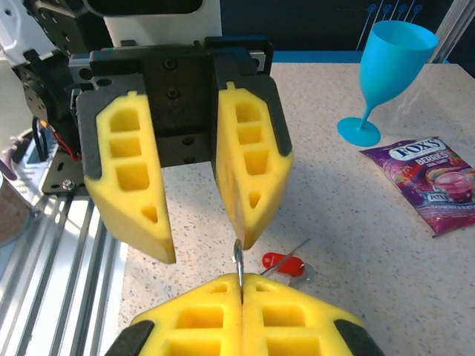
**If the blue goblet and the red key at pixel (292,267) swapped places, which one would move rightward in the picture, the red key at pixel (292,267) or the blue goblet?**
the red key

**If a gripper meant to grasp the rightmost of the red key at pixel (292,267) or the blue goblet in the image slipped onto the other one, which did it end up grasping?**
the red key

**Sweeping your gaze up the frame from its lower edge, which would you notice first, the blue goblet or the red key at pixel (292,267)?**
the red key

